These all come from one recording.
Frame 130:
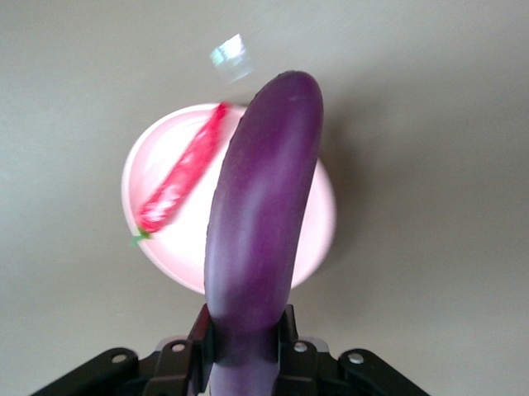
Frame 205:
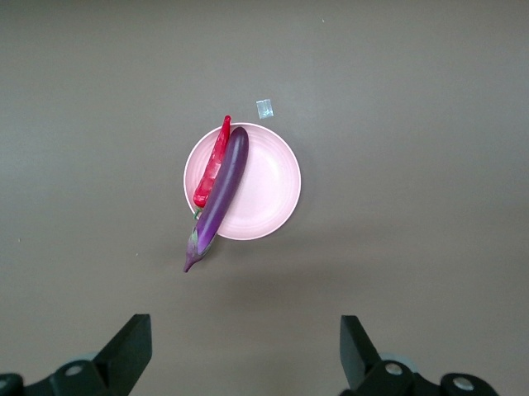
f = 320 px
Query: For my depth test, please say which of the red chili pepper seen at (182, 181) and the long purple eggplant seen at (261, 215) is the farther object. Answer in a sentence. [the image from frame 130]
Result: Of the red chili pepper seen at (182, 181) and the long purple eggplant seen at (261, 215), the camera is farther from the red chili pepper.
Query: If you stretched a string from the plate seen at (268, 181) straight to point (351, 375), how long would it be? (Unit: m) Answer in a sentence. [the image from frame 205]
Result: Point (351, 375) lies at a distance from the plate seen at (268, 181) of about 0.434 m.
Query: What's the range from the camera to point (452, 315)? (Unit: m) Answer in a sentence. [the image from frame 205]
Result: Measured from the camera, point (452, 315) is 0.569 m away.
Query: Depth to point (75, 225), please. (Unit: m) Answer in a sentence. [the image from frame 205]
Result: Seen from the camera, point (75, 225) lies at a depth of 0.581 m.
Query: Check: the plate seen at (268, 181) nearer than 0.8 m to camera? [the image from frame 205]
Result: yes
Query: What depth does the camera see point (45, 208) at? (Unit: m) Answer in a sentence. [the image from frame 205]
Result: From where the picture was taken, point (45, 208) is about 0.580 m away.
